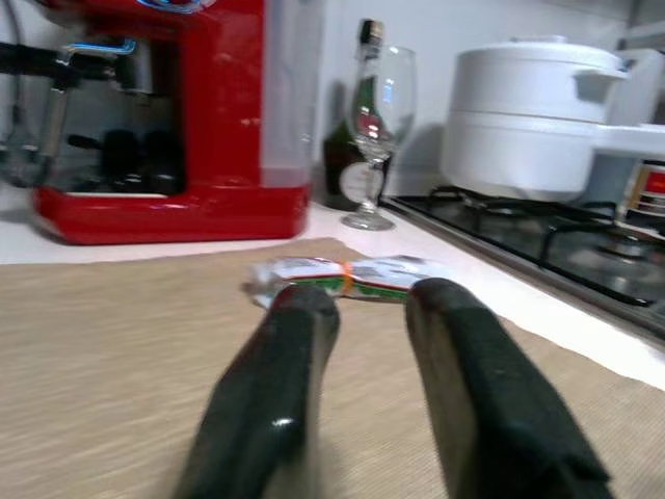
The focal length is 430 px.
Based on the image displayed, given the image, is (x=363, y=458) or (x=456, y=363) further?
(x=363, y=458)

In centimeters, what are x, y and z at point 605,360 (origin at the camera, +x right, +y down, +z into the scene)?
(16.0, 6.5, 25.4)

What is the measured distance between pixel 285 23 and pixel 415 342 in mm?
349

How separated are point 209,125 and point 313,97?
113 mm

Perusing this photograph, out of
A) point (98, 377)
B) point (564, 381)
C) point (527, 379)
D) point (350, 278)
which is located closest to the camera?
point (527, 379)

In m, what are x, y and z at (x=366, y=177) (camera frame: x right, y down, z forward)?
(0.032, -0.095, 0.535)

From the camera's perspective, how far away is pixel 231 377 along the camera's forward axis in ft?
0.21

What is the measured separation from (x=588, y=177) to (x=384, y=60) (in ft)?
0.96

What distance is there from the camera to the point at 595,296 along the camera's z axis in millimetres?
322

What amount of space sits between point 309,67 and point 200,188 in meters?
0.15

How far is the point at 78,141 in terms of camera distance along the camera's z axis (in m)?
0.47

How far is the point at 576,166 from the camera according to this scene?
0.50 metres

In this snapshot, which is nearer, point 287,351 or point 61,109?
point 287,351

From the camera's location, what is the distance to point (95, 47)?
340mm

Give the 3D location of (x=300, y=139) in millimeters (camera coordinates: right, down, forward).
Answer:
(-40, -111, 414)

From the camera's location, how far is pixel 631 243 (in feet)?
1.37

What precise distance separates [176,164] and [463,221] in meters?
0.33

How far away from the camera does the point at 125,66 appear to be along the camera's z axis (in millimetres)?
381

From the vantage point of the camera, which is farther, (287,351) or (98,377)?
(98,377)

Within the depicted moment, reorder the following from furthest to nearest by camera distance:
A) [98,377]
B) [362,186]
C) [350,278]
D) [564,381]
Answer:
[362,186], [350,278], [564,381], [98,377]

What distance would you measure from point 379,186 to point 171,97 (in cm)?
27.5

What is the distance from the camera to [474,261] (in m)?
0.42

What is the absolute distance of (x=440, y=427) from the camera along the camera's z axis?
0.259 feet
